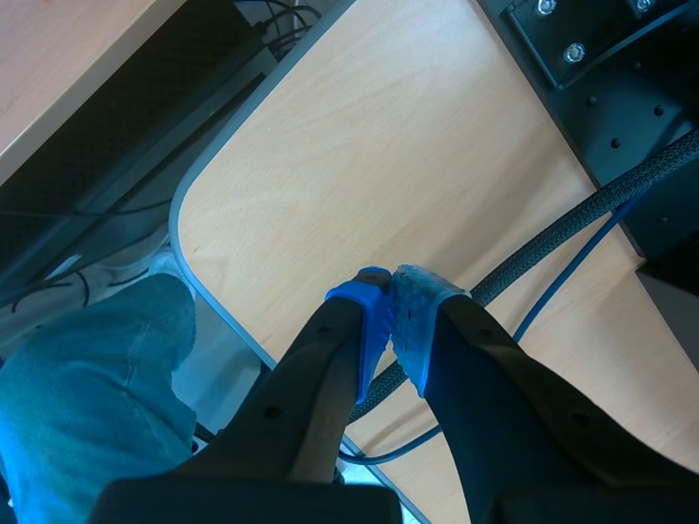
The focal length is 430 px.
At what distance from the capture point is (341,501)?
0.05m

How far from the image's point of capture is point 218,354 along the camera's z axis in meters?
1.07

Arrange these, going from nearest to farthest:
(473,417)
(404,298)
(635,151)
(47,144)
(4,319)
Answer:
1. (473,417)
2. (404,298)
3. (635,151)
4. (47,144)
5. (4,319)

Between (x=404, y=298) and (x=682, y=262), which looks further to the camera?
(x=682, y=262)

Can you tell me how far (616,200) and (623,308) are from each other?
0.10 meters

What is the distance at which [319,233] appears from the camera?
274 mm

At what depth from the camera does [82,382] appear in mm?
576

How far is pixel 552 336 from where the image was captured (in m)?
0.30

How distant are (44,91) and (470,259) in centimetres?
28.4

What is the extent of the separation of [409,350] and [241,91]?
0.42 metres

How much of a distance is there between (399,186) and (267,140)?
0.09 m

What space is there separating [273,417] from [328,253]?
0.21 metres

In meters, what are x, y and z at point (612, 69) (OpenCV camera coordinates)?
(0.148, -0.115, 0.243)

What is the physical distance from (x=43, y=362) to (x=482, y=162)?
605mm

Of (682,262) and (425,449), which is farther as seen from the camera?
(425,449)

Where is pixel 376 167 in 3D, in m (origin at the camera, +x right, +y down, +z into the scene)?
(0.014, -0.063, 0.264)

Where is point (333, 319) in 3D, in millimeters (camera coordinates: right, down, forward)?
(-4, 11, 98)

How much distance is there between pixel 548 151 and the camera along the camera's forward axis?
0.865ft

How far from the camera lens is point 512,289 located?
0.945 ft

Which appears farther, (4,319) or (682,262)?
(4,319)

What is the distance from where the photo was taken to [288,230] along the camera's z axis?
273 mm

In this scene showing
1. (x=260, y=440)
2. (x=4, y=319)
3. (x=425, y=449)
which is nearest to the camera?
(x=260, y=440)

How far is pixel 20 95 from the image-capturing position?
258 mm
